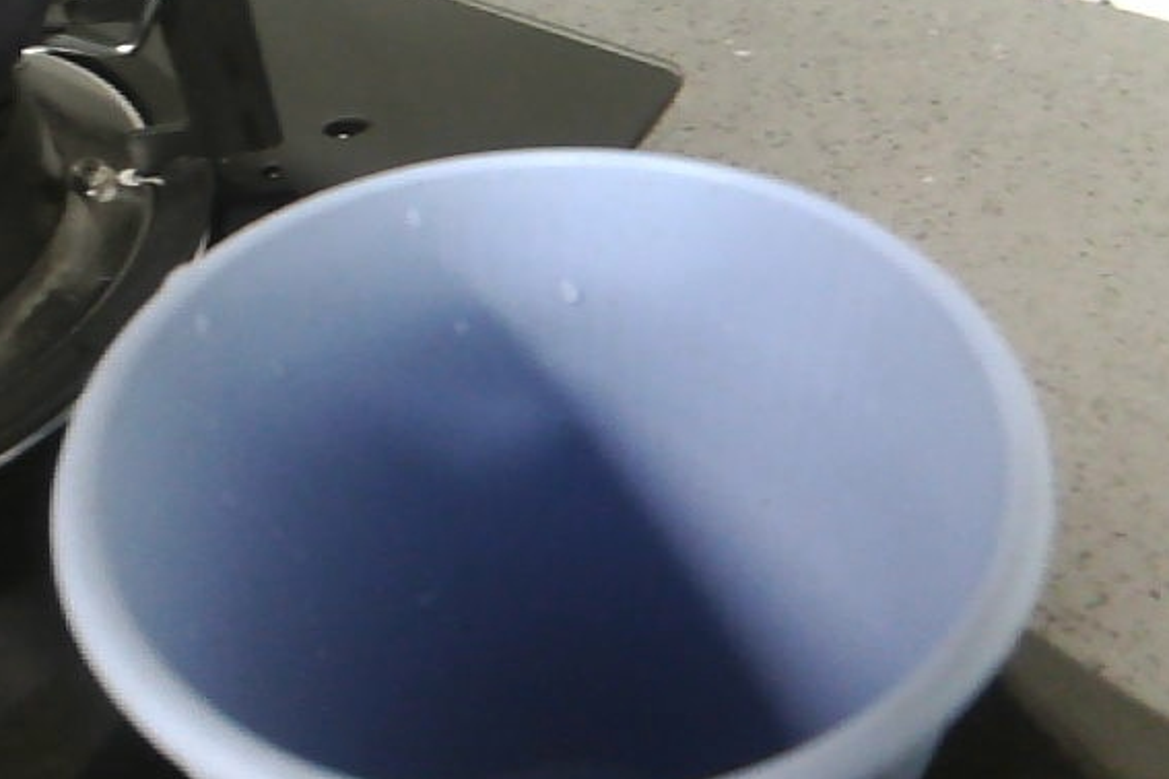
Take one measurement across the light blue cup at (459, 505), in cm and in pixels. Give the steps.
Actual span ≈ 8.0 cm
Edges: (54, 505), (1050, 505)
Span in pixels = 1050 − 54 = 996 px
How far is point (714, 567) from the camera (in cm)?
13.1
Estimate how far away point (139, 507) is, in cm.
8.9
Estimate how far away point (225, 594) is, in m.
0.099
